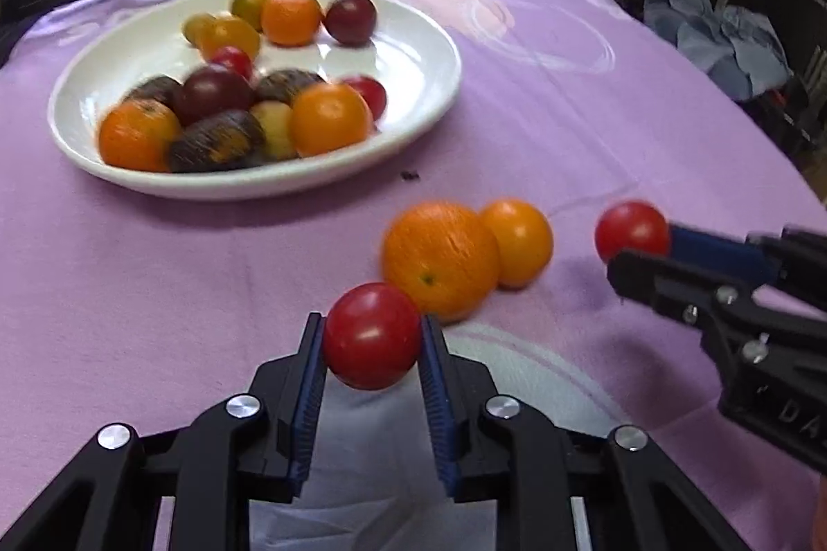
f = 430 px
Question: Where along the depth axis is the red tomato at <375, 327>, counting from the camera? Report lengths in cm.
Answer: 10.5 centimeters

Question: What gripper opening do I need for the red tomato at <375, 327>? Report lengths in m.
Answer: 0.028 meters

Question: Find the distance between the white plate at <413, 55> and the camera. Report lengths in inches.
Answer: 10.8 inches

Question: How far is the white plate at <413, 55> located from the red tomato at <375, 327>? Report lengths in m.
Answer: 0.221 meters

